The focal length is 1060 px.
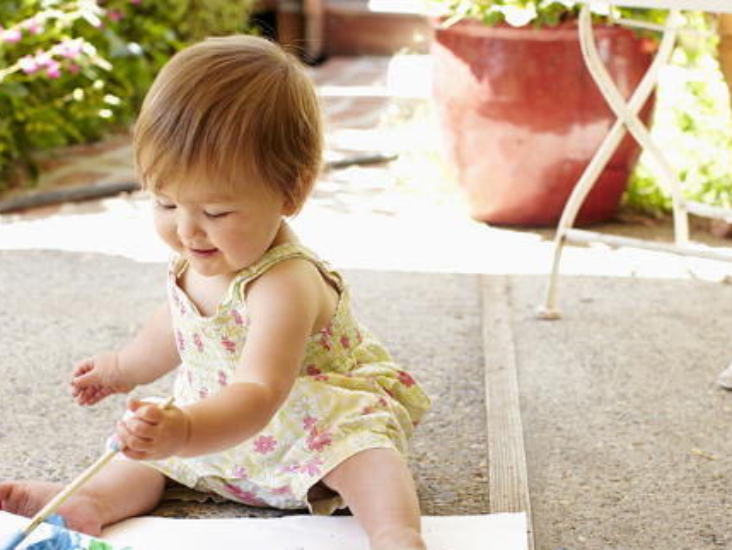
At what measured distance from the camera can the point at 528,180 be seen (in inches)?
120

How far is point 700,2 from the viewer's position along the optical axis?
168cm

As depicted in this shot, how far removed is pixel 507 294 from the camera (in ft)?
8.25

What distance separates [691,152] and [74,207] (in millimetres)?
1931

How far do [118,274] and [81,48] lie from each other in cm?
83

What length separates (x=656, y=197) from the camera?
335 cm

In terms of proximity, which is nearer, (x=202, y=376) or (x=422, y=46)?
(x=202, y=376)

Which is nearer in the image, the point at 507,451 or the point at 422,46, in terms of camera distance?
the point at 507,451

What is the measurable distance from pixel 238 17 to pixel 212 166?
4.11 metres

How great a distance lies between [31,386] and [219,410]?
794 millimetres

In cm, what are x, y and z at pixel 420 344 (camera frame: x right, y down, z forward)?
(11, 14, 217)

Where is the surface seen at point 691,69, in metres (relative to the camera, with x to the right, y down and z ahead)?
(1.06, -0.67, 3.50)

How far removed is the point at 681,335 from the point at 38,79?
2.22 m

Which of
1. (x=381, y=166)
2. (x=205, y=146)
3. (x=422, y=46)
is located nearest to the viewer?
(x=205, y=146)

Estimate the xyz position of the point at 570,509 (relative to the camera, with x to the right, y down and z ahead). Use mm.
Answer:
(287, 330, 1497)

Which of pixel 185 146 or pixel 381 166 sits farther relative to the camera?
pixel 381 166

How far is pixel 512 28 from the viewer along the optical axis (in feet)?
9.64

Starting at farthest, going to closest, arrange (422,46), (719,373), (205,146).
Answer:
(422,46) > (719,373) > (205,146)

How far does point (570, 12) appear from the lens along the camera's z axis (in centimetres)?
293

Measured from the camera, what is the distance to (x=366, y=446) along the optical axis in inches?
55.2

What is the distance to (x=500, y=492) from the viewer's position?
1542 millimetres

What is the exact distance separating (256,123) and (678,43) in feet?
8.32

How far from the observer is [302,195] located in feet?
4.56
